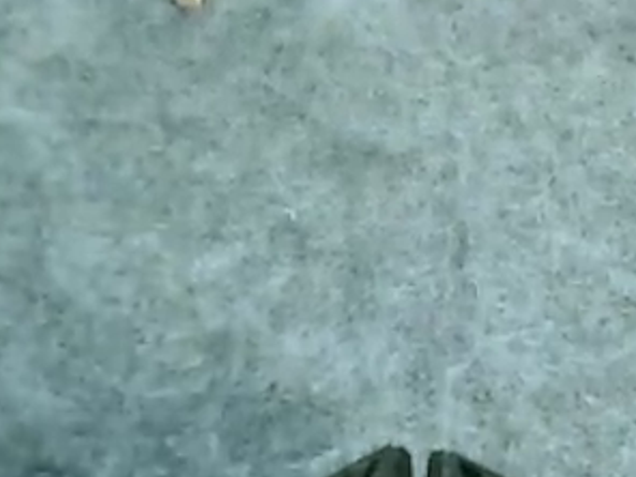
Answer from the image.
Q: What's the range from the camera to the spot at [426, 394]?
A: Roughly 0.176 m from the viewpoint.
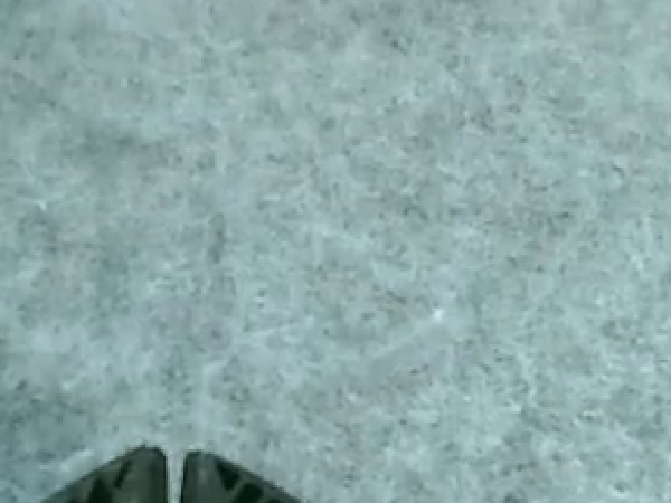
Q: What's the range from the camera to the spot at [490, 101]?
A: Roughly 0.220 m from the viewpoint.
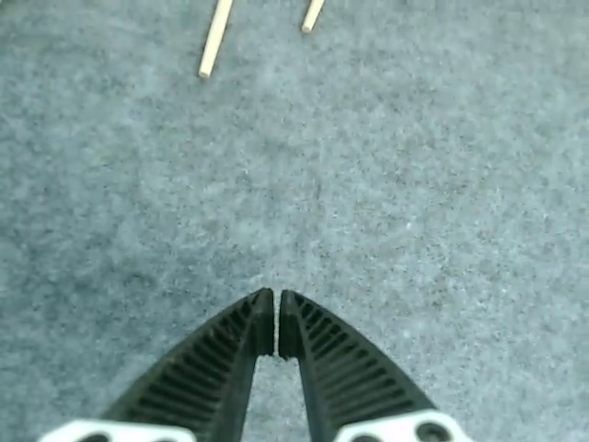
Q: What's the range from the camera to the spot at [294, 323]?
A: Roughly 0.113 m from the viewpoint.
